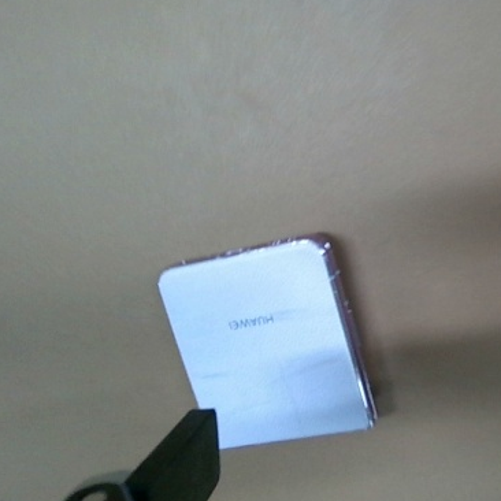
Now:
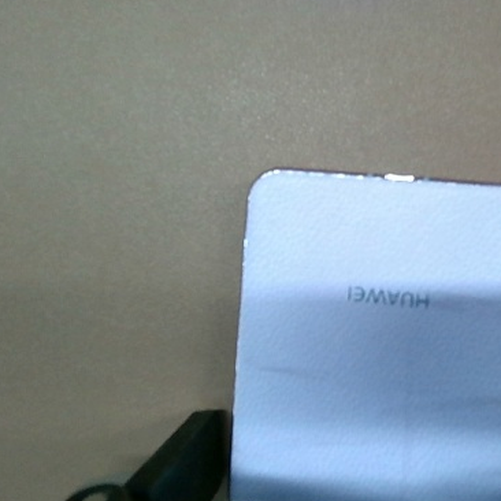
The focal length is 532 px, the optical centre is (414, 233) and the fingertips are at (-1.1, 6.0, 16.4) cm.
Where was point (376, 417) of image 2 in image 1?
[270, 386]
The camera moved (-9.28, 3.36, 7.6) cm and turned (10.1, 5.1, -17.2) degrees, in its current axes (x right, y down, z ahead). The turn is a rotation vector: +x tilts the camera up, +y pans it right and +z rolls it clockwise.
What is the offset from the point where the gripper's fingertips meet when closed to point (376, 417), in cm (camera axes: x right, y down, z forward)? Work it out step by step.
In image 1: (270, 386)
Lens distortion: small
Corrected for the turn = (270, 386) rotated by (-10.1, -5.1, 17.2) degrees = (149, 436)
Shift in x = 149 - 376 = -227 px
Pixels from centre = 149 - 414 = -265 px
Depth = (focal length * move right - pixels from centre * move ahead) / shift = (532 * (-9.28) - (-265) * 7.6) / (-227) = (-4936.96 - (-2014)) / (-227) = -2922.96 / (-227) = 12.9 cm
Right of the camera = (x - centre x) * depth / focal length = (376 - 414) * 12.9 / 532 = -0.9 cm
Down from the camera = (y - centre y) * depth / focal length = (417 - 233) * 12.9 / 532 = 4.5 cm
From the fingertips = (right, down, depth) - fingertips = (-0.9, 4.5, 12.9) - (-1.1, 6.0, 16.4) = (0.2, -1.5, -3.5) cm
Would the fingertips close on that exact spot? no
